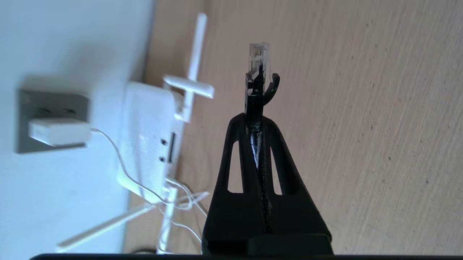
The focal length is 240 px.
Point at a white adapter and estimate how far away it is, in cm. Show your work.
Position in the image: (59, 131)
Edge pixels: (60, 117), (61, 146)
Apparent size = √((61 - 60)² + (146 - 117)²) = 29 px
True size ≈ 3.9 cm
Depth = focal length × true size / apparent size = 240 × 3.9 / 29 = 32.3 cm
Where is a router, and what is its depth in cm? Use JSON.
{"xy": [142, 155], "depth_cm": 40.6}
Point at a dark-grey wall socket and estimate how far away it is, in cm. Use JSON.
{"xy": [54, 104], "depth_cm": 32.3}
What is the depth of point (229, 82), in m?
0.350
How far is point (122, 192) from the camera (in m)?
0.465
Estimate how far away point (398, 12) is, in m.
0.249
